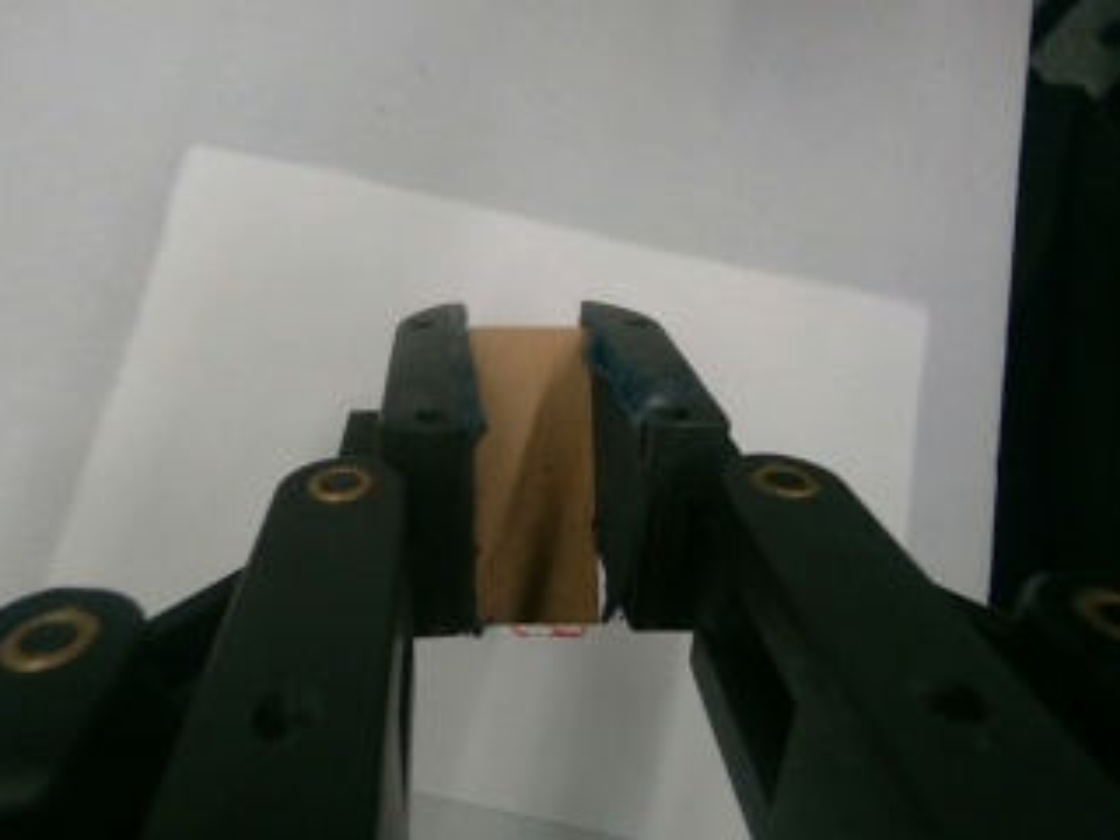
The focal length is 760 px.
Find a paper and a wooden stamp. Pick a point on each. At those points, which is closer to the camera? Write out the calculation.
Paper: pixel (267, 278), depth ≈ 14.5 cm
Wooden stamp: pixel (537, 474), depth ≈ 10.0 cm
Compare the depths: 10.0 < 14.5
Answer: wooden stamp
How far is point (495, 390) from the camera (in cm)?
10.1
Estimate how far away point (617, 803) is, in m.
0.13
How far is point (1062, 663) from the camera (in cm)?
6.1
